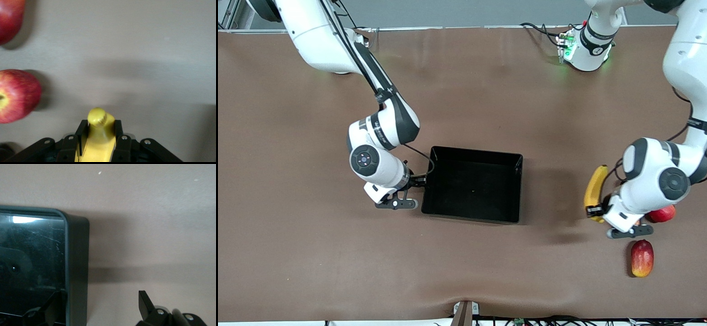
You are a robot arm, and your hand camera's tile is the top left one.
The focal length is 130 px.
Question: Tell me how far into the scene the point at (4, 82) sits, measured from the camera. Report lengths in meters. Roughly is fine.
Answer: about 0.15 m

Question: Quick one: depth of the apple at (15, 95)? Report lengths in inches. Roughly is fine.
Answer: about 6 in

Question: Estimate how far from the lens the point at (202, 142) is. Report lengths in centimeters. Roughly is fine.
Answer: about 26 cm

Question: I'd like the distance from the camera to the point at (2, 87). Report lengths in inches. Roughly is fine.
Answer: about 6 in

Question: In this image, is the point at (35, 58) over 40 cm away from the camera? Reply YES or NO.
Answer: NO

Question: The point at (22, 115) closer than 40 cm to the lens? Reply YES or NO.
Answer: YES

